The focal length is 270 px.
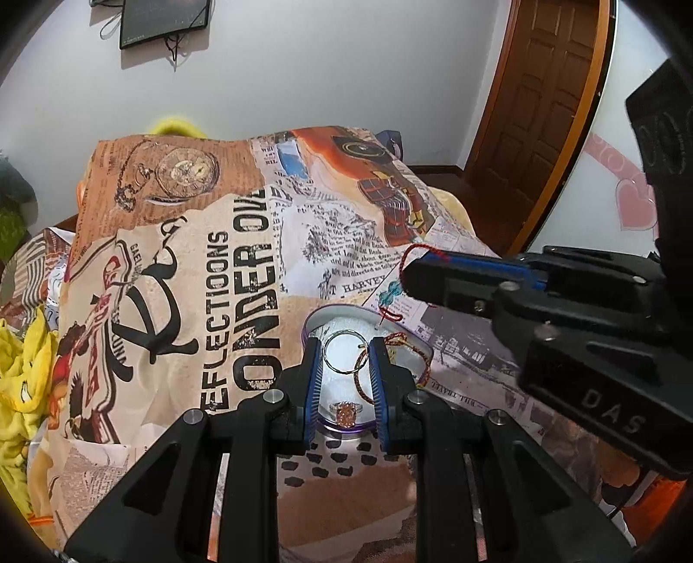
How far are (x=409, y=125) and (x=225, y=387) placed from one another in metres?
1.825

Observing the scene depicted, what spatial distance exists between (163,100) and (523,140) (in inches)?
83.89

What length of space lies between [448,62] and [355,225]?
1751mm

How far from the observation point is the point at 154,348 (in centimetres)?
16.6

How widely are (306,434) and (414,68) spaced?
1789 millimetres

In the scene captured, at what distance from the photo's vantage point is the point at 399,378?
0.092 m

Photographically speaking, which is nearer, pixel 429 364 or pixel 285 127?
pixel 429 364

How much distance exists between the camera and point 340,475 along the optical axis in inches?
5.55

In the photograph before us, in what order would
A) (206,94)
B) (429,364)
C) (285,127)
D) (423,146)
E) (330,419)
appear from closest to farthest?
(330,419)
(429,364)
(206,94)
(285,127)
(423,146)

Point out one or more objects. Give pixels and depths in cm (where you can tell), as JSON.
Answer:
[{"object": "bed", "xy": [181, 277], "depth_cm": 21.9}, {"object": "plain silver ring", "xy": [343, 352]}, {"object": "jewelry tin", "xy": [318, 318], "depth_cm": 20.7}, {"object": "braided red-gold bracelet", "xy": [405, 347]}, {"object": "orange stone", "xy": [345, 412], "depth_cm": 14.5}]

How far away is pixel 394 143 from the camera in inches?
50.86

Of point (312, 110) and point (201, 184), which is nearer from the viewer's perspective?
point (201, 184)

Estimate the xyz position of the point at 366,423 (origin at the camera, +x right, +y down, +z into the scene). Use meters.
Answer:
(0.012, 0.089, 0.147)

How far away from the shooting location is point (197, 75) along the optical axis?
0.768 metres

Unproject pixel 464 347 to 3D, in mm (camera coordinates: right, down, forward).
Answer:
(109, 63, 225)

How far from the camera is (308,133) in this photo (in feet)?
2.077

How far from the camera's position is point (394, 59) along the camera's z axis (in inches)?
43.85

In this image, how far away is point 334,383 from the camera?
0.578 ft
